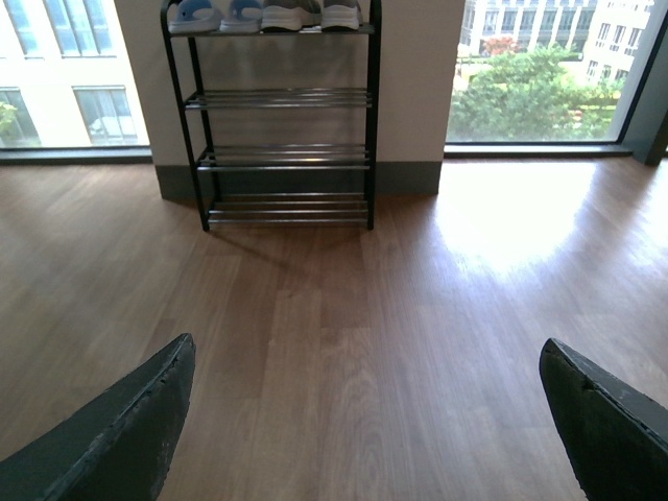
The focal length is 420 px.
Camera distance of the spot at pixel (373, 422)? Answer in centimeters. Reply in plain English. The spot at pixel (373, 422) sits about 67.5 centimeters away.
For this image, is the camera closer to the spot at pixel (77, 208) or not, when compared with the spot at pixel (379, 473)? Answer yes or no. No
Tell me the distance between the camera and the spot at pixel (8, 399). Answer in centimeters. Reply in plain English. Somewhere near 71.3 centimeters.
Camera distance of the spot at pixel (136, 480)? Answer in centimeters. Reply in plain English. I'd say 7.5 centimeters.
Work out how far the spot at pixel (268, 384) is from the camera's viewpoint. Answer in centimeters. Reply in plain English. 73.9 centimeters or so.
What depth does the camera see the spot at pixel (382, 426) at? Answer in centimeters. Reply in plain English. Somewhere near 66.8 centimeters.
